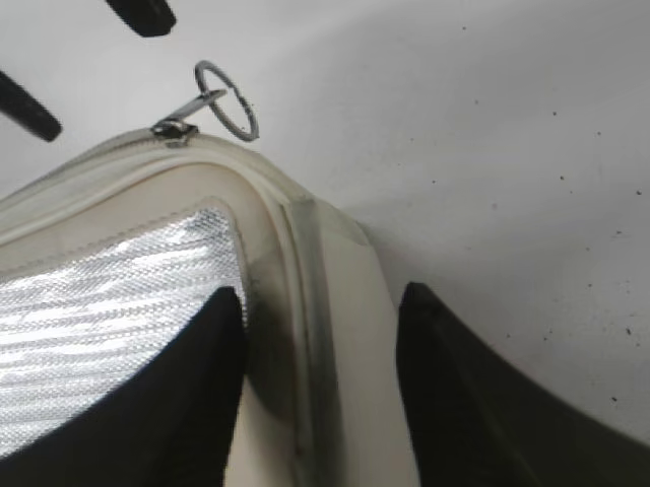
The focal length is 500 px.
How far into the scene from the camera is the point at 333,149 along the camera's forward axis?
9.05 inches

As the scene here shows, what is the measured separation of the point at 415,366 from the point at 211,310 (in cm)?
4.4

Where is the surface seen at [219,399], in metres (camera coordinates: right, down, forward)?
(-0.020, 0.033, 0.094)

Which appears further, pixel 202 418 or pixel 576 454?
pixel 202 418

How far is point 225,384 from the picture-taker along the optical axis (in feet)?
0.321

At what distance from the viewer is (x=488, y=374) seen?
81 mm

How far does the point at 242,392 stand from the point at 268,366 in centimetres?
1.1

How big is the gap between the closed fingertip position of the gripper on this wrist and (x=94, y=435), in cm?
6.3

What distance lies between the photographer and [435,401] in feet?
0.295

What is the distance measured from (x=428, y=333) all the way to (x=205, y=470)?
0.046m

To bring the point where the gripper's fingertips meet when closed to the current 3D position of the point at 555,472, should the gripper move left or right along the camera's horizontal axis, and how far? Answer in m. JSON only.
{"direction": "right", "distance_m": 0.026}

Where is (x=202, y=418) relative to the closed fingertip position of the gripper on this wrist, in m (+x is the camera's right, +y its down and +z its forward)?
(-0.019, 0.006, -0.040)

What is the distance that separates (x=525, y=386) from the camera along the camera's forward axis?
78 mm

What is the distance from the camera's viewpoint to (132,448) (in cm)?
6.2

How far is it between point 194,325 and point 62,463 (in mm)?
41

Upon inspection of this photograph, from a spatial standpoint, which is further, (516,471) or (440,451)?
(440,451)

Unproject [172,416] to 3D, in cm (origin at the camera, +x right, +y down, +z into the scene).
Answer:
(-2.2, 2.7, 7.0)

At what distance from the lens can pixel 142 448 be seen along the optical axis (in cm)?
6.2

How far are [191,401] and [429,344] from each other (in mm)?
43

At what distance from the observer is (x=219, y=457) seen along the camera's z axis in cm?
9.5

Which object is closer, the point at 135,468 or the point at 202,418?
the point at 135,468

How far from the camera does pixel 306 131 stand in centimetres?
23.6

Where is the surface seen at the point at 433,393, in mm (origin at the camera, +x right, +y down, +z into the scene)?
(19, 30, 90)
